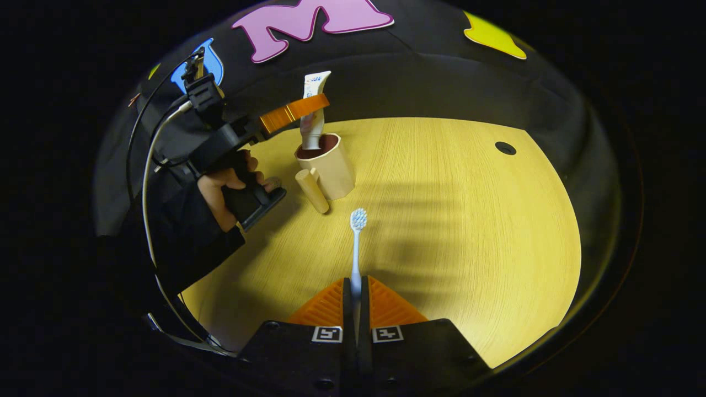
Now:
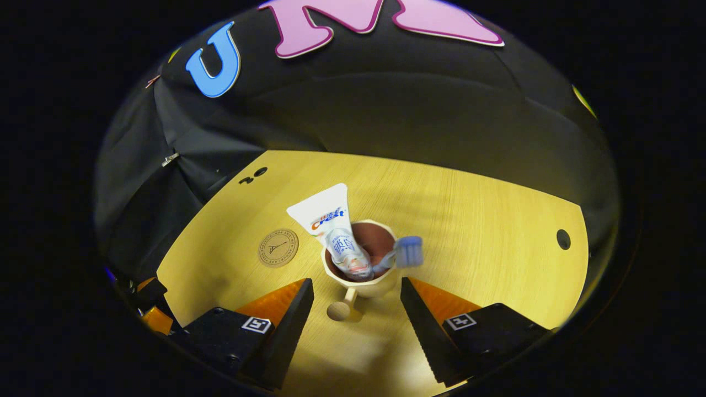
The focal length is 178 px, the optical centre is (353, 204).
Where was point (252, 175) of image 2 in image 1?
hidden
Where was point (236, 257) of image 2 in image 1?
hidden
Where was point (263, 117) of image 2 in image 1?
[243, 109]
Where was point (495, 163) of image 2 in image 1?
[420, 105]
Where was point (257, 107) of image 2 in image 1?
[238, 102]
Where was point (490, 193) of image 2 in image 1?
[423, 127]
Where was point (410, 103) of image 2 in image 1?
[343, 78]
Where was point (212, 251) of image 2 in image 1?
hidden
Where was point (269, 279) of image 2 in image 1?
hidden
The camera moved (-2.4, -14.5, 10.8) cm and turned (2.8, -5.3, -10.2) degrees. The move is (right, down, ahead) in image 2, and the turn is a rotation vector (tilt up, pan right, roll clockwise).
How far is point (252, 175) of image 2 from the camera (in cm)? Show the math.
Same point in image 1: hidden, so can't triangulate
Depth: about 54.5 cm
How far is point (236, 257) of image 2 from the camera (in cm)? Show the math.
Same point in image 1: hidden, so can't triangulate
Depth: about 30.6 cm
